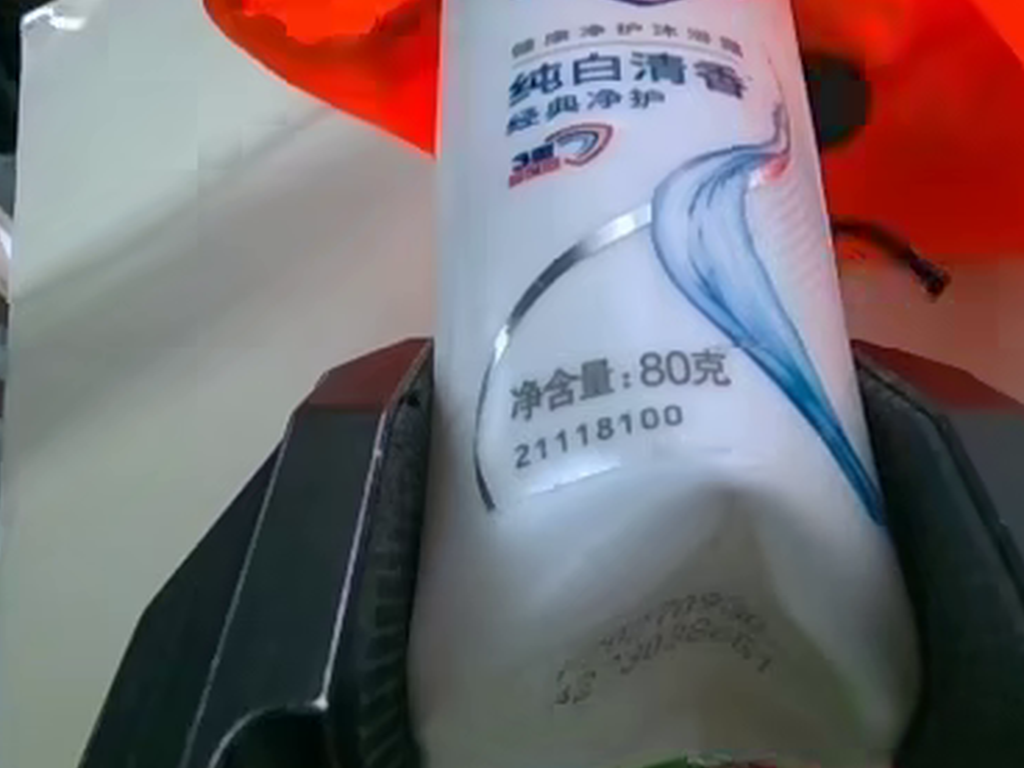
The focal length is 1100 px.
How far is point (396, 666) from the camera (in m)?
0.07
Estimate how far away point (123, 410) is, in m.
0.25
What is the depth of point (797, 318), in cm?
8.0
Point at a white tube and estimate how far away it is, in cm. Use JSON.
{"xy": [655, 307], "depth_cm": 7.8}
